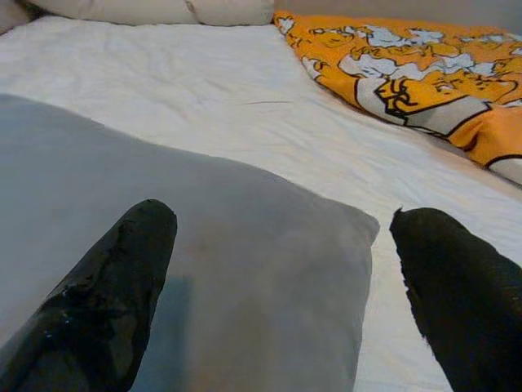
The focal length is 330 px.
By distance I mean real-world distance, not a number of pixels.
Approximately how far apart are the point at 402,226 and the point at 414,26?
1.225m

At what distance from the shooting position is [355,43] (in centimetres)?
86.8

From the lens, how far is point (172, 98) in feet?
1.861

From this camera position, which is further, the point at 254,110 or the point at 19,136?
the point at 254,110

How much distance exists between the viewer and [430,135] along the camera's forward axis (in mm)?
527

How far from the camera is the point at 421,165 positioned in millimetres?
467

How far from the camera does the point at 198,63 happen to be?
70.3 cm

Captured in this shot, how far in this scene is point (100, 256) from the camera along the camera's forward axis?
68mm

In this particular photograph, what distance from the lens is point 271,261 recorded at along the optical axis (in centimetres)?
15.8

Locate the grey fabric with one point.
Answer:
[244, 245]

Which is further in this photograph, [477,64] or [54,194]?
[477,64]

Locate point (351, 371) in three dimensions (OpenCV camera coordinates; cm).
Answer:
(4.5, 8.9, 16.3)

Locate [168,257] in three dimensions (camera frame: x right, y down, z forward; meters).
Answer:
(-0.026, 0.018, 0.093)

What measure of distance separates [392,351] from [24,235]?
26.2cm

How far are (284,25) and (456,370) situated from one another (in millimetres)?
1018

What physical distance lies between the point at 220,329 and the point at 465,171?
46.1 cm

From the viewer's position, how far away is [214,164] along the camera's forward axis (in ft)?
0.689

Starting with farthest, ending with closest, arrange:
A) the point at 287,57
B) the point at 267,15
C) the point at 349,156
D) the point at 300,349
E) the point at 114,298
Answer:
the point at 267,15, the point at 287,57, the point at 349,156, the point at 300,349, the point at 114,298
